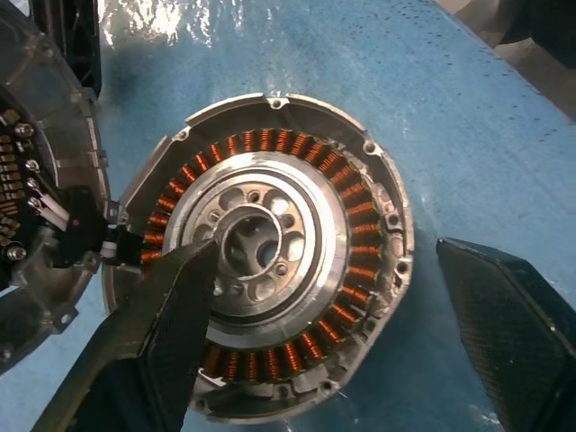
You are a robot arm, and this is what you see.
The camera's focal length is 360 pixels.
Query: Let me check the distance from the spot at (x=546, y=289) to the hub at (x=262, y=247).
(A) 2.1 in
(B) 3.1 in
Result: B
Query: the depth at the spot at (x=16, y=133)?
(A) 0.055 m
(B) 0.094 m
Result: B
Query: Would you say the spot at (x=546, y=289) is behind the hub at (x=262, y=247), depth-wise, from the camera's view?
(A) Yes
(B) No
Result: B
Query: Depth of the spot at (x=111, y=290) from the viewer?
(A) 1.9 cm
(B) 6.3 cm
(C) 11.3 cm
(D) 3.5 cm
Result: C
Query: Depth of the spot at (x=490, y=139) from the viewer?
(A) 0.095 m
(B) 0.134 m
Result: B
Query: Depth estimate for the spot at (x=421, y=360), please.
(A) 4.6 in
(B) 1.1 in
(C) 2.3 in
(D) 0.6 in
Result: A
